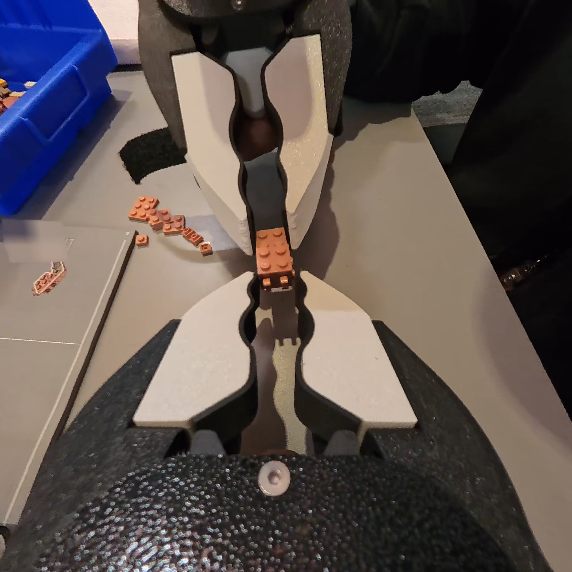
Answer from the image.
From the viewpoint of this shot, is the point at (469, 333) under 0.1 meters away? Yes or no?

No

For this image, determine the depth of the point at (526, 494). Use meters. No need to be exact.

About 0.13 meters

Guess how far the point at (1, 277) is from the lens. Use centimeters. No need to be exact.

About 18 centimeters

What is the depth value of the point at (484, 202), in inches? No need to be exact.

About 10 inches

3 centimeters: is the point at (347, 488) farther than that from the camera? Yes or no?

Yes

